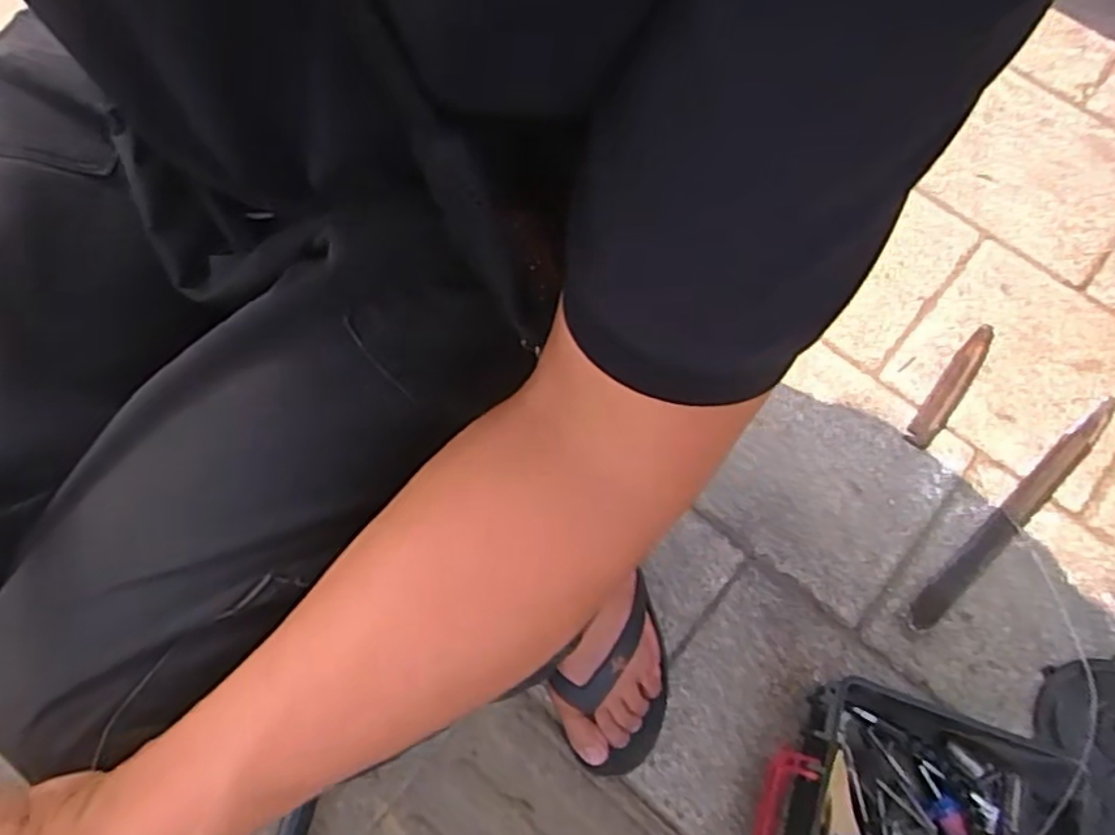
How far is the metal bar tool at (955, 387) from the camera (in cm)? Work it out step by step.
Edges: (989, 325), (914, 446)
Real span across the line of sight ≈ 16.0 cm
Span in pixels = √((989 - 914)² + (446 - 325)²) = 142 px
Focal length ≈ 760 px
Depth = focal length · real span / span in pixels = 760 · 16.0 / 142 = 85.6 cm
